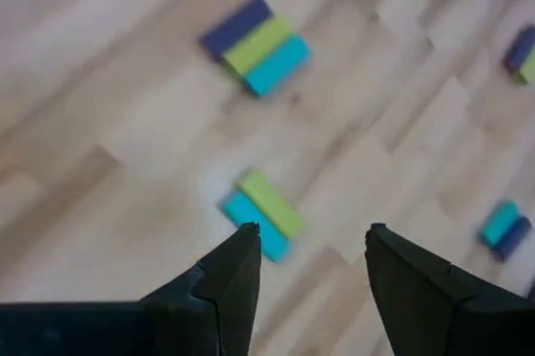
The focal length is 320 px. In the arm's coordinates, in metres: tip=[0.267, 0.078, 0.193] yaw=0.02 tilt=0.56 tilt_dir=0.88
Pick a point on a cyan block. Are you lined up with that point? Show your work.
Cyan block: at (244, 213)
Going straight down, the gripper lands at: (213, 214)
Error right in the picture ≈ 0.025 m
Error up in the picture ≈ 0.001 m
Picture right, in the arm's axes = (cos(yaw), sin(yaw)) = (cos(0.02), sin(0.02)) = (1.000, 0.020)
Picture up, in the arm's axes = (-sin(yaw), cos(yaw)) = (-0.020, 1.000)
Move = error right × picture right + error up × picture up = 0.025 × (1.000, 0.020) + 0.001 × (-0.020, 1.000) = (0.025, 0.002) m
Target = tip + move = (0.267, 0.078) + (0.025, 0.002) = (0.292, 0.080) m
Length of the move = √(0.025² + 0.002²) = 0.025 m
Lined up (within 0.02 m)? 0.025 ≥ 0.02, so no
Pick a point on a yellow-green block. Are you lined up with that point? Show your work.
Yellow-green block: at (253, 48)
Going straight down, the gripper lands at: (213, 214)
Error right in the picture ≈ 0.030 m
Error up in the picture ≈ 0.155 m
Picture right, in the arm's axes = (cos(yaw), sin(yaw)) = (cos(0.02), sin(0.02)) = (1.000, 0.020)
Picture up, in the arm's axes = (-sin(yaw), cos(yaw)) = (-0.020, 1.000)
Move = error right × picture right + error up × picture up = 0.030 × (1.000, 0.020) + 0.155 × (-0.020, 1.000) = (0.027, 0.156) m
Target = tip + move = (0.267, 0.078) + (0.027, 0.156) = (0.294, 0.234) m
Length of the move = √(0.027² + 0.156²) = 0.158 m
Lined up (within 0.02 m)? 0.158 ≥ 0.02, so no
